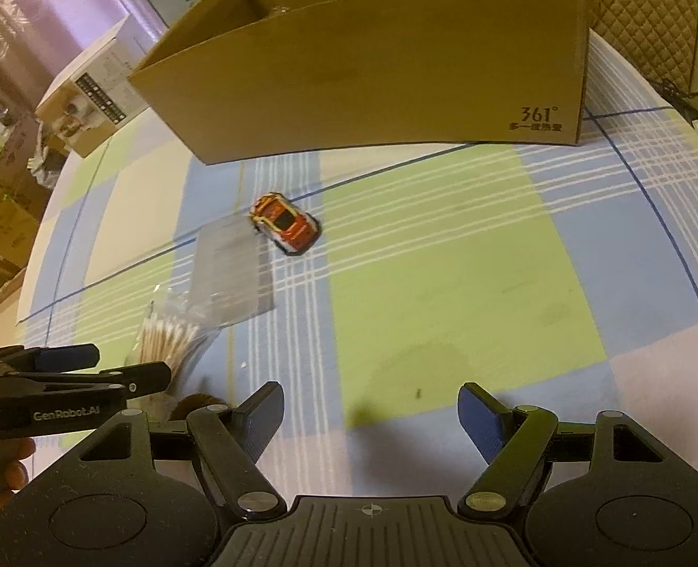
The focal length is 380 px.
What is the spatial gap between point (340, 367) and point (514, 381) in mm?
99

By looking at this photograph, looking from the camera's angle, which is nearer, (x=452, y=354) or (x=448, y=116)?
(x=452, y=354)

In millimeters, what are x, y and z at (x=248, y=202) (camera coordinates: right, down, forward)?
(-84, -67, 315)

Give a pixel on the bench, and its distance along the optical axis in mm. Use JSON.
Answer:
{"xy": [424, 260], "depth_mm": 237}

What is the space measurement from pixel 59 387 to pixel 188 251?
18.8cm

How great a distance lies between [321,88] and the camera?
0.802 ft

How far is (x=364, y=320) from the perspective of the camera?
0.232 metres

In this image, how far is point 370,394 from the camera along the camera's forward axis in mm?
211

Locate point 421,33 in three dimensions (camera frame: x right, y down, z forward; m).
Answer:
(0.039, -0.144, 0.187)

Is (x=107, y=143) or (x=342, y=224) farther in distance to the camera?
(x=107, y=143)

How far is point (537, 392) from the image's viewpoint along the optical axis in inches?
7.02

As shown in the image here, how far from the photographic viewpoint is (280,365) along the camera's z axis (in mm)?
238

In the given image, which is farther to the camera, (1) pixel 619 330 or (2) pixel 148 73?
(2) pixel 148 73

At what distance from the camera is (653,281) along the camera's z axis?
6.96 inches

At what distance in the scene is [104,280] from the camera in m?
0.351

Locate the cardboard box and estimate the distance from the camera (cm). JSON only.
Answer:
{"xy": [372, 82], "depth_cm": 23.2}

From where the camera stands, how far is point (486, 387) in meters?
0.190

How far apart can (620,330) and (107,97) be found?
664mm

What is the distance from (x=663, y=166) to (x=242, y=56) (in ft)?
1.002
